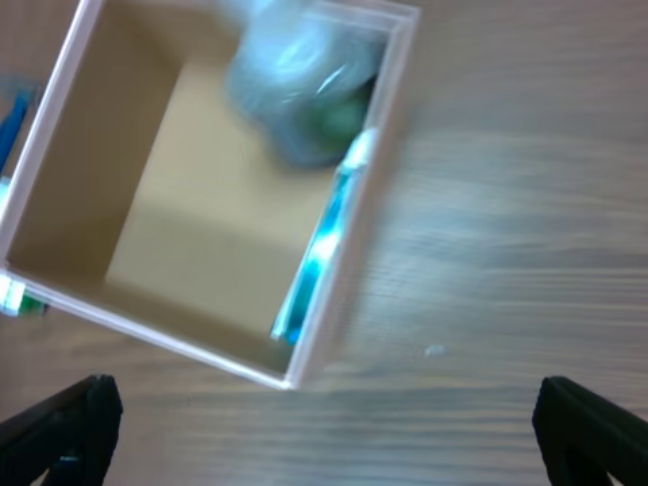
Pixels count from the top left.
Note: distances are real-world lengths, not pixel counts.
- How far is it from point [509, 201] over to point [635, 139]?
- ~3.5 inches
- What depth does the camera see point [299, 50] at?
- ~7.7 inches
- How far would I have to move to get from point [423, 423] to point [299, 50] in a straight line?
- ~9.2 inches
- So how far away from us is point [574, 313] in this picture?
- ~10.9 inches
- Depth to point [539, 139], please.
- ~11.7 inches
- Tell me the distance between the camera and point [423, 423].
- ~11.1 inches
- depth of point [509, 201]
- ~11.6 inches
